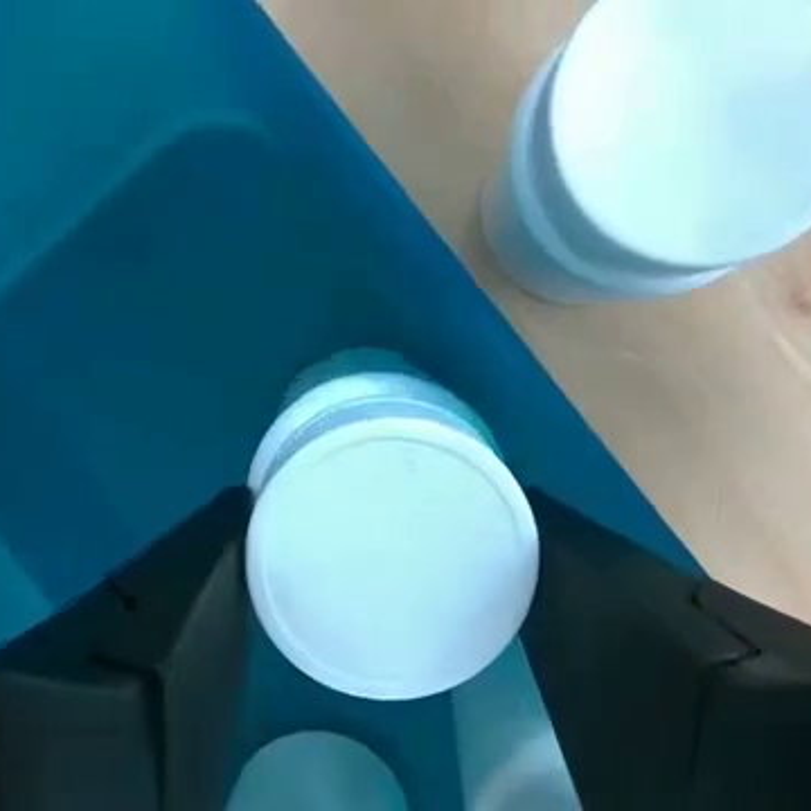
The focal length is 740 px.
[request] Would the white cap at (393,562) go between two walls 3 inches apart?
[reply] yes
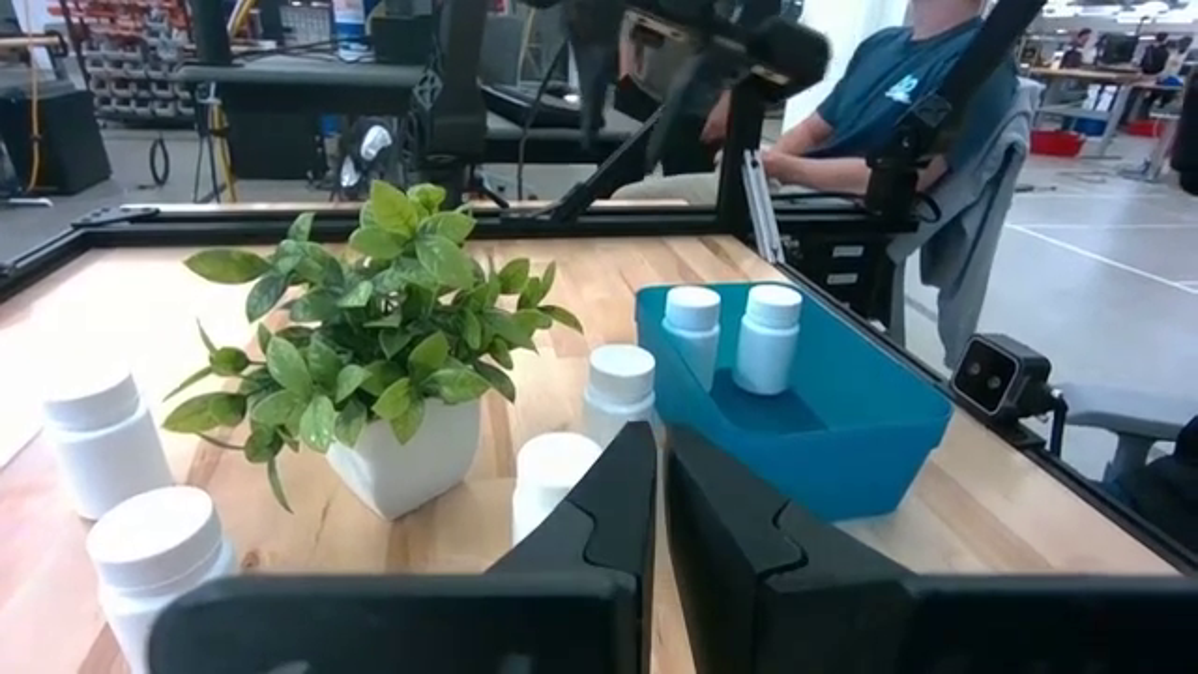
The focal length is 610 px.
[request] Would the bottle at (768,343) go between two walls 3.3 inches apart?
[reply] yes
